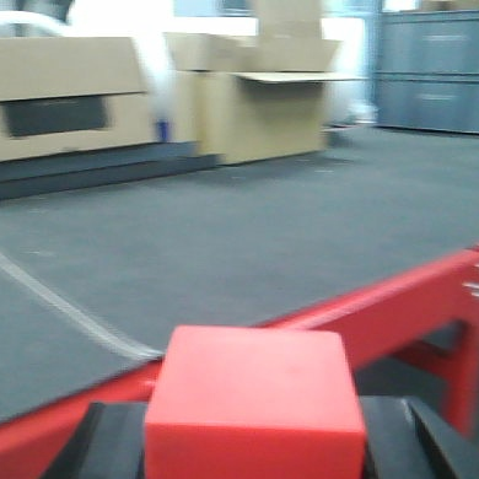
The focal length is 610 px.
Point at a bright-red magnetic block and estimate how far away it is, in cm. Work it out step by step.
Pixel: (254, 430)
Edges: (145, 458), (362, 458)
Apparent size = 362 - 145 = 217 px
Real size ~ 3.3 cm
Depth = focal length * real size / apparent size = 610 * 3.3 / 217 = 9.3 cm
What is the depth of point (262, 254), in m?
0.983
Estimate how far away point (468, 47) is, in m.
2.126
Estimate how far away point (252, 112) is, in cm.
165.3
